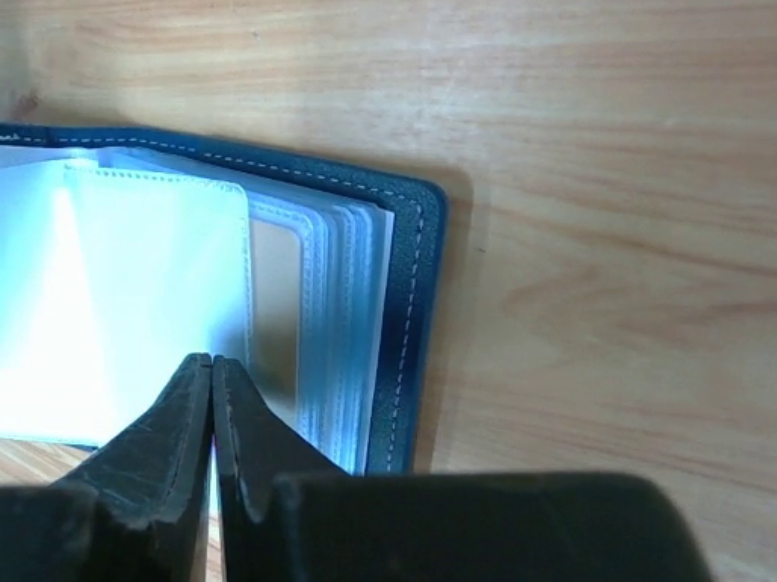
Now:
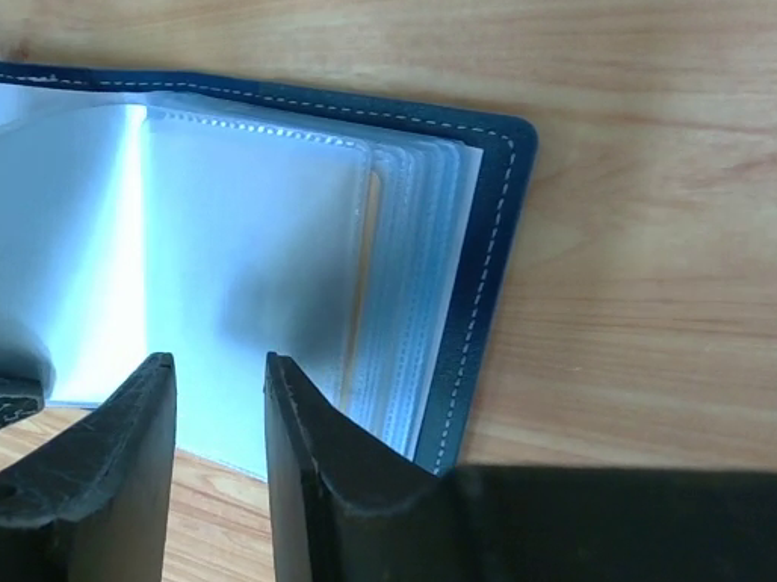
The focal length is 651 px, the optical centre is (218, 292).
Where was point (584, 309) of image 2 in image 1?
[554, 425]
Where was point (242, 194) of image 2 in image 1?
[217, 265]
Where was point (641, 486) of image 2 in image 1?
on the gripper
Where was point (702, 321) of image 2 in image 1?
[677, 458]
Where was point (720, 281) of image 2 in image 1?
[697, 420]
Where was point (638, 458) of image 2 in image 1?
out of view
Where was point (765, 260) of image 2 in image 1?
[747, 406]
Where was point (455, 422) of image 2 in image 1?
hidden
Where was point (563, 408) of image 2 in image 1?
hidden
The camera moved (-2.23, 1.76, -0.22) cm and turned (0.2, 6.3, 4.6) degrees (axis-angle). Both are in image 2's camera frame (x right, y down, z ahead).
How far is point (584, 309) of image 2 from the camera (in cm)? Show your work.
Match in image 1: (554, 425)
Lens distortion: small
Corrected for the turn = (554, 425) rotated by (-0.2, -6.3, -4.6) degrees = (477, 398)
Parallax in x = 477 - 584 = -107 px
Pixels from centre = 477 - 218 = 259 px
Depth = (focal length · move right - pixels from centre · move ahead) / parallax = (651 · (-2.23) - 259 · (-0.22)) / (-107) = (-1451.73 - (-56.98)) / (-107) = -1394.75 / (-107) = 13.0 cm
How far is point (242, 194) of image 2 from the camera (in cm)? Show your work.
Match in image 1: (217, 265)
Lens distortion: small
Corrected for the turn = (217, 265) rotated by (-0.2, -6.3, -4.6) degrees = (143, 270)
Parallax in x = 143 - 242 = -99 px
Pixels from centre = 143 - 218 = -75 px
Depth = (focal length · move right - pixels from centre · move ahead) / parallax = (651 · (-2.23) - (-75) · (-0.22)) / (-99) = (-1451.73 - 16.5) / (-99) = -1468.23 / (-99) = 14.8 cm
